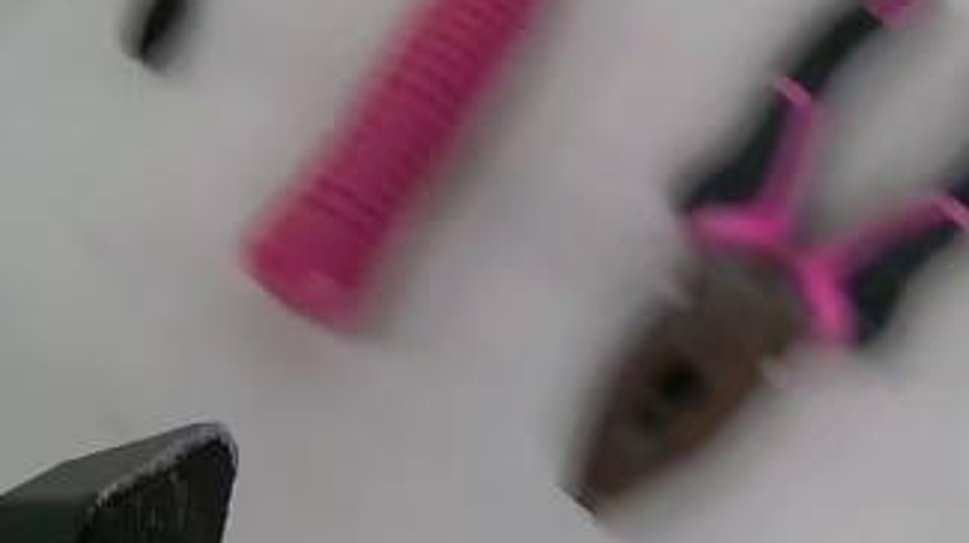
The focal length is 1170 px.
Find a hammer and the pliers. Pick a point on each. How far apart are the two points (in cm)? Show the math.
Hammer: pixel (317, 246), depth ≈ 21.0 cm
Pliers: pixel (767, 287), depth ≈ 21.3 cm
Gap across the image ≈ 8.2 cm
Depth gap = 21.3 − 21.0 = 0.3 cm
Distance = √(gap across the image² + depth gap²) = √(8.2² + 0.3²) = 8.2 cm
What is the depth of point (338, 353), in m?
0.213
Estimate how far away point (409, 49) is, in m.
0.228
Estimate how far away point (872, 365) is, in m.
0.226
